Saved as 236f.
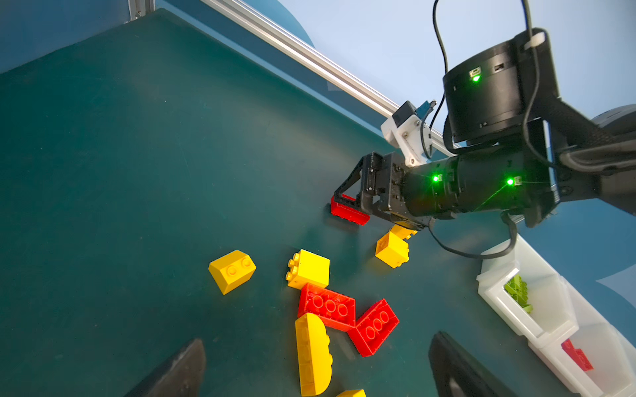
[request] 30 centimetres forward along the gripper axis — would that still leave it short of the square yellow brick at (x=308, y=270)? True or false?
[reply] false
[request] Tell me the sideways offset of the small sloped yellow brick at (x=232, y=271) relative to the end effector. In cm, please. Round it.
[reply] left: 7 centimetres
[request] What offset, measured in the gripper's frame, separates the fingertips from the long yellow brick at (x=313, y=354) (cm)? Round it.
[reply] right: 0 centimetres, then down: 11 centimetres, then forward: 7 centimetres
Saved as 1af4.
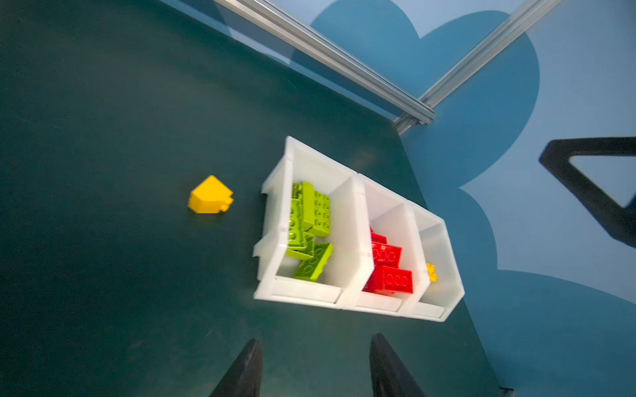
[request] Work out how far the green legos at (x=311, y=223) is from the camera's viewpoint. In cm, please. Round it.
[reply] 30 centimetres
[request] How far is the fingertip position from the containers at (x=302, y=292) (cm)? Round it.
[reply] 17 centimetres
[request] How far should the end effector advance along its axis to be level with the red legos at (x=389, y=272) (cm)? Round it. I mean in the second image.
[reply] 19 centimetres
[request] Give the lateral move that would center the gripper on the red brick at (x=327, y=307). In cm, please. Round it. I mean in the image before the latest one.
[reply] right: 2 centimetres
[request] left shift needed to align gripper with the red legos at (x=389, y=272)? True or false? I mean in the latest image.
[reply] false
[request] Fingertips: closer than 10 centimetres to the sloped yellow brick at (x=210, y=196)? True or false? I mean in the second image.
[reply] false
